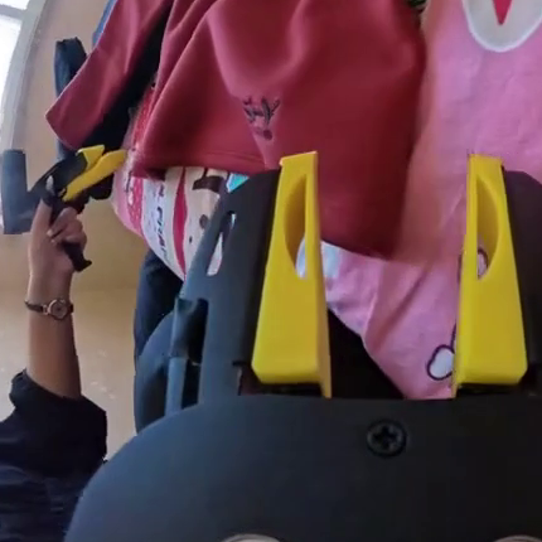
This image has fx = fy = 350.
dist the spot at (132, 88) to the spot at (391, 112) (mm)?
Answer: 605 millimeters.
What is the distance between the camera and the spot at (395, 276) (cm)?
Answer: 20.5 centimeters.
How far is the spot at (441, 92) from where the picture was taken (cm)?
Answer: 17.0 centimeters.
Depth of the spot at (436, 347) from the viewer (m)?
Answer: 0.189 meters.
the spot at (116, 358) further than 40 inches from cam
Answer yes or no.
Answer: Yes.
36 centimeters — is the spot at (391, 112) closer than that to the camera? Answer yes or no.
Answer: Yes.
